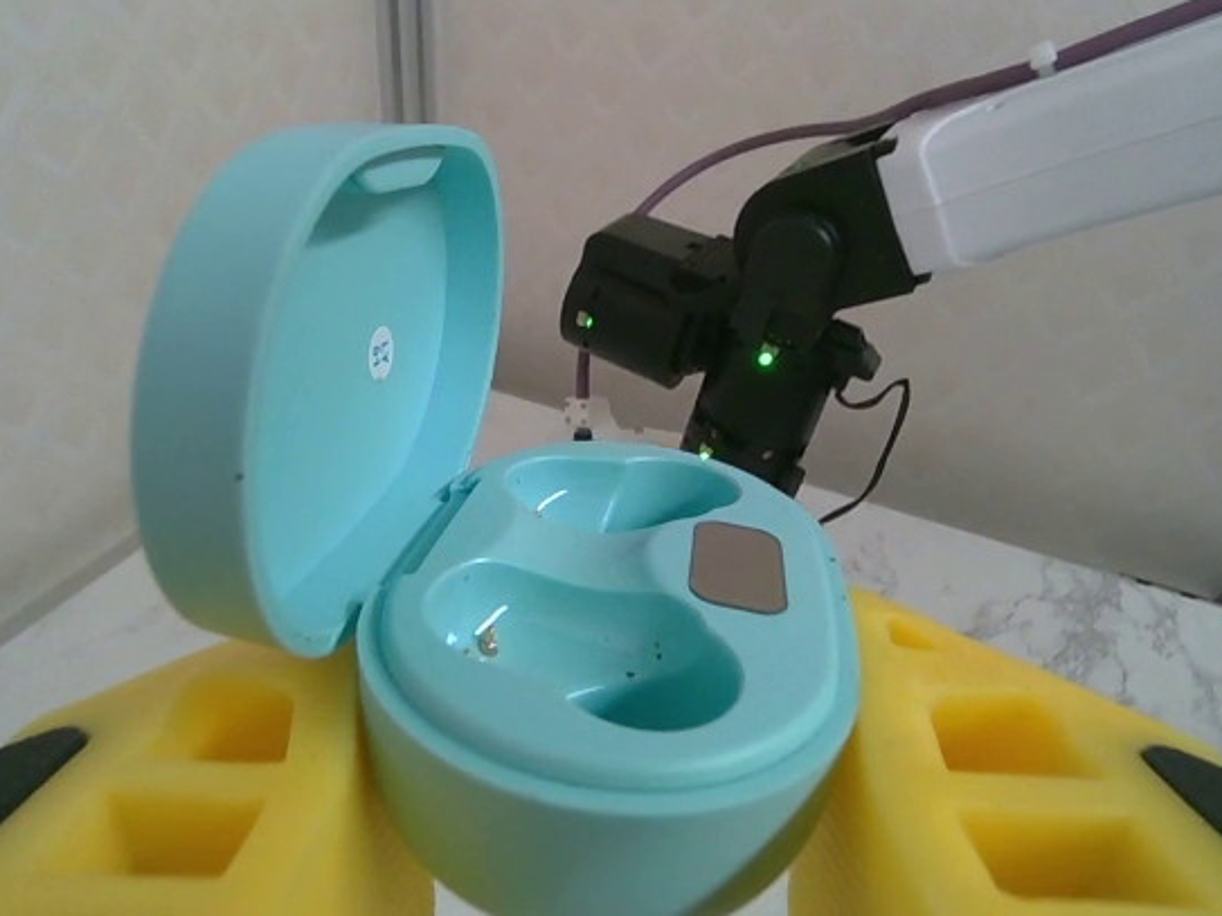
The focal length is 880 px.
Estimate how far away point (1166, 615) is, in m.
0.587
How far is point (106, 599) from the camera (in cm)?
54.0
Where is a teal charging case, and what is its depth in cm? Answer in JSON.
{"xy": [604, 640], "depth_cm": 7.6}
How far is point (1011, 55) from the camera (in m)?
0.571
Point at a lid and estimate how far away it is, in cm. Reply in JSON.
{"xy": [320, 340], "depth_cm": 8.1}
